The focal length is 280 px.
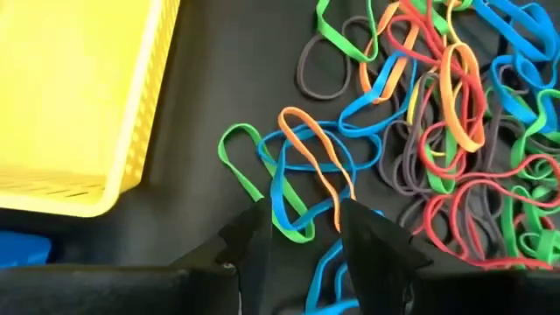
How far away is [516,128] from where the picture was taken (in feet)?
0.623

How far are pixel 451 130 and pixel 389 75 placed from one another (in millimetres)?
52

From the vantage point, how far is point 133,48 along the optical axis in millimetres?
164

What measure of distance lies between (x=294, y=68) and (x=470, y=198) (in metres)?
0.142

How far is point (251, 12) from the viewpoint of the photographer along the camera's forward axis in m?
0.183

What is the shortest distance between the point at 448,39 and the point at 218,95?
0.537 feet

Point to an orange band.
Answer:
[314, 162]

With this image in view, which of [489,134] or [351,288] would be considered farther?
[489,134]

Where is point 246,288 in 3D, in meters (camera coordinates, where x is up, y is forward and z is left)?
(-0.029, 0.063, 0.008)

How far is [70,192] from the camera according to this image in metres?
0.111

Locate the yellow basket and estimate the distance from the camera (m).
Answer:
(79,104), 0.155 m

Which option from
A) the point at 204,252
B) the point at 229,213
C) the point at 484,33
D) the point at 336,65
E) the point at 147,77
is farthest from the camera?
the point at 484,33

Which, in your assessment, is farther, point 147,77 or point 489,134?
point 489,134

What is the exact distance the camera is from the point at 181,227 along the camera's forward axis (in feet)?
0.514

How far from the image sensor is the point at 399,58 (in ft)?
0.618

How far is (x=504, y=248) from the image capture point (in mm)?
182

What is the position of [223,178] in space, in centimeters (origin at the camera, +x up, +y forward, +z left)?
(-1.1, 16.4, 3.4)

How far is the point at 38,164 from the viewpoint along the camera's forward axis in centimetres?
14.7

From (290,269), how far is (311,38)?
146mm

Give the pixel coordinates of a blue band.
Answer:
[293,189]
